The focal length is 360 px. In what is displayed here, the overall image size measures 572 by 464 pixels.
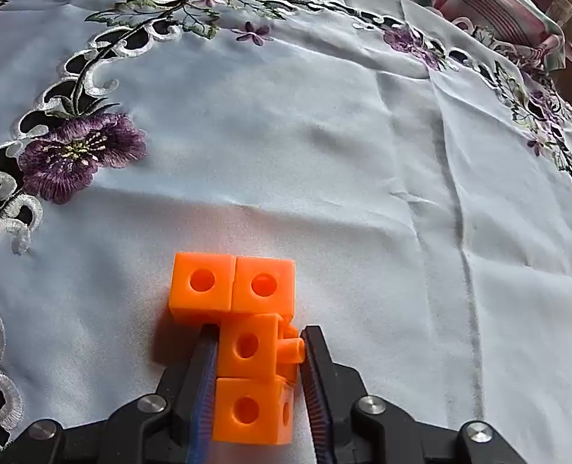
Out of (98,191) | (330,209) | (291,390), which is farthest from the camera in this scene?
(330,209)

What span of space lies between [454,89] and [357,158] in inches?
6.06

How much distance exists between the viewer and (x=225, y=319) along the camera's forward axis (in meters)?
0.11

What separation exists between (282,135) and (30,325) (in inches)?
5.61

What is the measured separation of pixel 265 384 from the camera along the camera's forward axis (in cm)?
9.9

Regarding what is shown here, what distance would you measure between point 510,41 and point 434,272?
0.39 meters

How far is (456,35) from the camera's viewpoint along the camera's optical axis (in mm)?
315

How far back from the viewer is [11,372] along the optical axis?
9.0cm

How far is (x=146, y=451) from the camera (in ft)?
0.20

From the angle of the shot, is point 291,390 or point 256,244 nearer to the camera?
point 291,390

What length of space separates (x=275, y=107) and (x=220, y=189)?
0.07m

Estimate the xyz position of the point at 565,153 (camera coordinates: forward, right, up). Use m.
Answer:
(0.297, 0.301, 0.085)

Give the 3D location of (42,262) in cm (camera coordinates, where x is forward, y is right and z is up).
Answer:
(11.3, -9.1, -1.1)

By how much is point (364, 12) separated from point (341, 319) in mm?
290

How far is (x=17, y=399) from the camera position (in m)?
0.09

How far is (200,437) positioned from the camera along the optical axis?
7.3 centimetres

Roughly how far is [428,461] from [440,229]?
136 mm

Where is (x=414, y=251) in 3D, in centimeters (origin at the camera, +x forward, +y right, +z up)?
(16.7, 6.2, -0.9)

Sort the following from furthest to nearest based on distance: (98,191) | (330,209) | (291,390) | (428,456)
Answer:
(330,209), (98,191), (291,390), (428,456)

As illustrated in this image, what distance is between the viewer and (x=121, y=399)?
3.90 inches

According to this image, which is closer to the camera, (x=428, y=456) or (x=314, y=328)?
(x=428, y=456)

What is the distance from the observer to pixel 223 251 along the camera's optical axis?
0.453ft

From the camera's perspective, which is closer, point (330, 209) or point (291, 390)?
point (291, 390)
